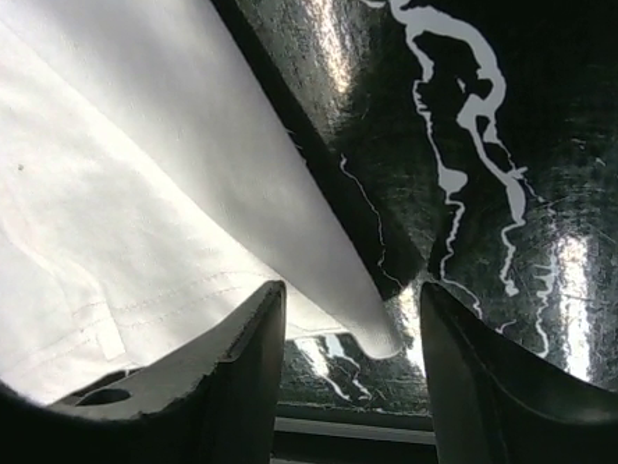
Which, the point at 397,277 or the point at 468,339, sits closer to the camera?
the point at 468,339

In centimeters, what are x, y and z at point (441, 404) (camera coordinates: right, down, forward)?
(2.8, 3.7, 11.3)

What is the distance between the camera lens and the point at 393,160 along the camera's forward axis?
13.0cm

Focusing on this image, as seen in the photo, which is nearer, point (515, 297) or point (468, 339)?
point (468, 339)

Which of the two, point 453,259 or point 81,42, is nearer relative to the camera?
point 81,42

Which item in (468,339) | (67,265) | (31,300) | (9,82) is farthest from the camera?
(31,300)

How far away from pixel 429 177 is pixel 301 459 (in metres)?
0.168

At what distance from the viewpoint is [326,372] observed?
0.197 metres

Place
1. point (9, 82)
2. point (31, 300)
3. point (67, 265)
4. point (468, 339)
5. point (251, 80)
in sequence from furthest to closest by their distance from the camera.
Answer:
point (31, 300) → point (67, 265) → point (9, 82) → point (251, 80) → point (468, 339)

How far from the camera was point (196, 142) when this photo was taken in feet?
0.406

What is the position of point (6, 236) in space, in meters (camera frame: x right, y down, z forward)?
(-0.101, 0.001, 0.190)

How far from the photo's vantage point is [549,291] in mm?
141

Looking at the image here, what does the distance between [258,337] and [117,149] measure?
0.072 m

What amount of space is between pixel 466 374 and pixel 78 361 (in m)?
0.181

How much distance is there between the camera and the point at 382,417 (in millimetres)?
210

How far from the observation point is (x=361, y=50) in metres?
0.115

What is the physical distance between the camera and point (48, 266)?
7.47 inches

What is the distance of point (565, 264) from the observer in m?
0.133

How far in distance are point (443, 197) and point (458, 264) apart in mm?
22

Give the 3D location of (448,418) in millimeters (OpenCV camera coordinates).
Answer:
(27, 36, 104)

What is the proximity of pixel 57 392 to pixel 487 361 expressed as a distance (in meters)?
0.207

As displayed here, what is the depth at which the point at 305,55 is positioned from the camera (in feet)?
0.394

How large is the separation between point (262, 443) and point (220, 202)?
0.178 ft
